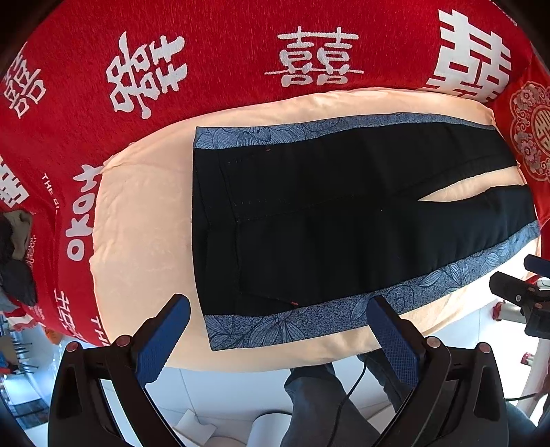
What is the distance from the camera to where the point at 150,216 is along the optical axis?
0.361m

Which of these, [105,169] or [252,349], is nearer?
[252,349]

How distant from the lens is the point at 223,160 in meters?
0.343

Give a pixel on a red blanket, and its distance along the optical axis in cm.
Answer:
(223, 58), 27.8 cm

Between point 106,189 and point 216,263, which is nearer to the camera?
point 216,263

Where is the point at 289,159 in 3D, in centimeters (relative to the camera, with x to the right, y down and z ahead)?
(2.2, -13.0, 35.3)

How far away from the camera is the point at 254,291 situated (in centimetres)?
29.0

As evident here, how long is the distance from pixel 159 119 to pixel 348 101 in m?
0.417

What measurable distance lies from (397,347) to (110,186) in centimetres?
59.3

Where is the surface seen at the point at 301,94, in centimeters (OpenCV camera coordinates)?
(5.4, -30.4, 38.9)

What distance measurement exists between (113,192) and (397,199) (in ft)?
1.908

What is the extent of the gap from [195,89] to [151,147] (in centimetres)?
17.4

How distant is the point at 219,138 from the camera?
0.346 m

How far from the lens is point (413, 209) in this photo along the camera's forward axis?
0.255 metres

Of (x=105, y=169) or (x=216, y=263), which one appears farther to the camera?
(x=105, y=169)

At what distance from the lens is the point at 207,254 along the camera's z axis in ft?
0.958

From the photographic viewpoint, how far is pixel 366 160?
32.5 centimetres

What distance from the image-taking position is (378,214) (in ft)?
0.898
